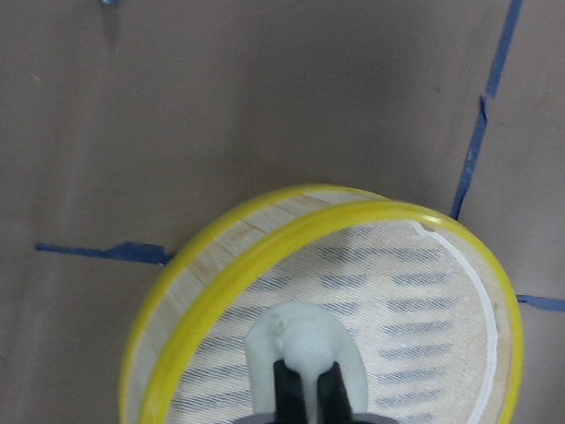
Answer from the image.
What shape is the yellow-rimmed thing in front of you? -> It is round, with a circular rim.
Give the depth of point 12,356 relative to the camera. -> about 9.3 inches
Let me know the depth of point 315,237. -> about 8.6 inches
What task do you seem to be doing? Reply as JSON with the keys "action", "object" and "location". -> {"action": "placing or picking up", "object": "smooth white object", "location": "yellow-rimmed container"}
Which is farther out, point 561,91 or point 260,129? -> point 561,91
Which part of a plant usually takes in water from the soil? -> The roots
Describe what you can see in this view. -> A container with a yellow rim and a pale, slatted inside sits on a grey-brown surface marked with strips of blue tape. At the bottom of the view, a dark gripper is at a smooth white object, which is over the container.
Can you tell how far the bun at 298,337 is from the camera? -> about 6.0 inches
